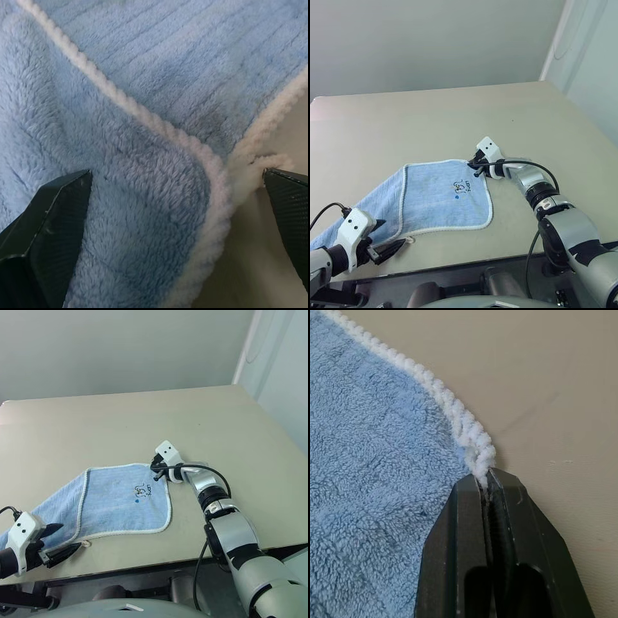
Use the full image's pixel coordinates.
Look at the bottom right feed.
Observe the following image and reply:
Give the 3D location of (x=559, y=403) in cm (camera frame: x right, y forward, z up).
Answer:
(4.0, 12.1, 2.5)

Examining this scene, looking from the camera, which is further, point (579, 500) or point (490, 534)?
point (579, 500)

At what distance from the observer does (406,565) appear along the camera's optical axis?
3.32 inches

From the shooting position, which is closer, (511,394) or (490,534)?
(490,534)

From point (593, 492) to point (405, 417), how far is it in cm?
7.5

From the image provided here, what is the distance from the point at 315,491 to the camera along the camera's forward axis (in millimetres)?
96

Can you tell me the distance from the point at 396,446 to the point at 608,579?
0.273ft

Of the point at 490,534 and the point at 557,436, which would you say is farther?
the point at 557,436

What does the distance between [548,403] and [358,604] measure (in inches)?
3.98

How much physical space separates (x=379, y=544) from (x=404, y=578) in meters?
0.013

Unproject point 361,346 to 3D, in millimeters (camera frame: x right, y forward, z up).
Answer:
(-50, 136, 57)

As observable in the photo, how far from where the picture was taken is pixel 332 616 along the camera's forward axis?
0.077 meters

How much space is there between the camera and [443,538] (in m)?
0.067

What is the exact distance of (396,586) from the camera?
0.081 m

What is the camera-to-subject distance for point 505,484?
0.078 meters

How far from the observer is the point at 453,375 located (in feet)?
0.414

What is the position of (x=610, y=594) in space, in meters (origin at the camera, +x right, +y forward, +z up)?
(0.044, 0.086, -0.039)

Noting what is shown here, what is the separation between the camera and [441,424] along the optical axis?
0.108 m

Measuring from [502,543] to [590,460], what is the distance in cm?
6.1

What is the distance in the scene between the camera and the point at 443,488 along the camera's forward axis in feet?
0.314

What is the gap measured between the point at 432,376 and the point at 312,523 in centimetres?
7.3
